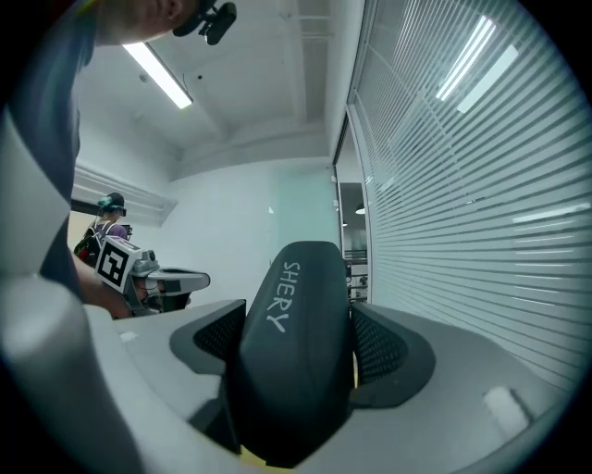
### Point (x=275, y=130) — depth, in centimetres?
202.1

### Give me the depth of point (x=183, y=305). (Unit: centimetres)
21.9

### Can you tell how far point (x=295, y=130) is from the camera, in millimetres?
1980

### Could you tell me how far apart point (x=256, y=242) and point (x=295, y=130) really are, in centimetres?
187.5

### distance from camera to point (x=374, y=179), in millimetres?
748

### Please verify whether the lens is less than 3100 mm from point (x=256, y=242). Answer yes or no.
yes

